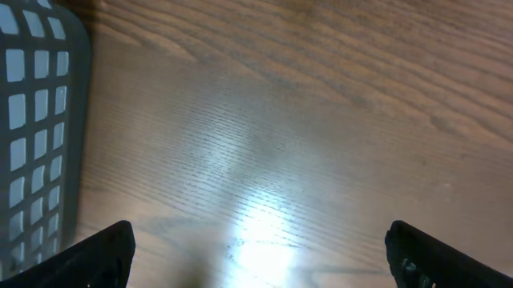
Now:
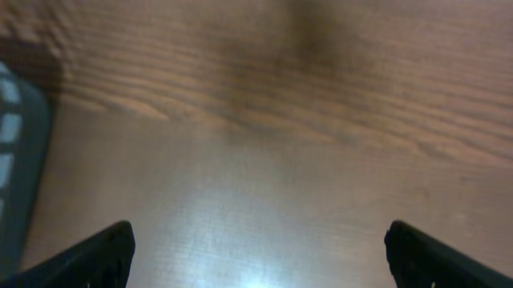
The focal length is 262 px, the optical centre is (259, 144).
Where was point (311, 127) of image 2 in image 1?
[330, 86]
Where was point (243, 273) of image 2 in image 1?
[250, 198]
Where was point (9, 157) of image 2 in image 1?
[65, 88]
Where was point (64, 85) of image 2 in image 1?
[99, 14]
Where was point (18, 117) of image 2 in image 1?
[66, 53]
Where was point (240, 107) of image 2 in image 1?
[265, 58]
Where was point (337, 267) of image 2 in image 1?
[327, 206]
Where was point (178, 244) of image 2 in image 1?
[200, 169]
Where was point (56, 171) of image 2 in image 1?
[100, 96]
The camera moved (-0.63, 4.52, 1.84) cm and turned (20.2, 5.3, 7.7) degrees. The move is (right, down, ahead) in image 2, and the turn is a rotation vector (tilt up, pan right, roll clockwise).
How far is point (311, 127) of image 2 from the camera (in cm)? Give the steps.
Match in image 1: (330, 86)
Lens distortion: small
With the camera's turn undone = (330, 86) rotated by (-20.2, -5.3, -7.7) degrees = (301, 172)
Disparity in y = 172 - 127 = 45 px
Pixels from centre = 172 - 144 = 28 px
Depth = (focal length · move down - pixels from centre · move ahead) / disparity = (262 · 4.52 - 28 · 1.84) / 45 = (1184.24 - 51.52) / 45 = 1132.72 / 45 = 25.2 cm
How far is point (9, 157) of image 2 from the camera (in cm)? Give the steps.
Match in image 1: (65, 88)
Lens distortion: small
With the camera's turn undone = (65, 88) rotated by (-20.2, -5.3, -7.7) degrees = (24, 211)
Disparity in y = 211 - 157 = 54 px
Pixels from centre = 211 - 144 = 67 px
Depth = (focal length · move down - pixels from centre · move ahead) / disparity = (262 · 4.52 - 67 · 1.84) / 54 = (1184.24 - 123.28) / 54 = 1060.96 / 54 = 19.6 cm
